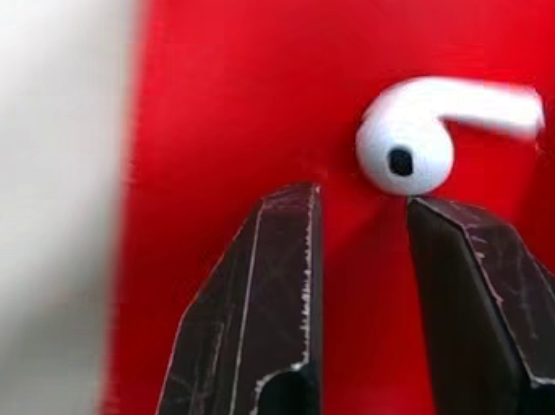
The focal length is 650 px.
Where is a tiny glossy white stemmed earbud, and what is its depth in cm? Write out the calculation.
Location: (404, 148)
Endpoints: (360, 165), (513, 86)
Apparent size = √((513 − 360)² + (165 − 86)²) = 172 px
Real size ≈ 2.8 cm
Depth = focal length × real size / apparent size = 650 × 2.8 / 172 = 10.6 cm
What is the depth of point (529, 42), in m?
0.103
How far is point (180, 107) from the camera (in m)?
0.096
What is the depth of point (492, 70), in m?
0.103
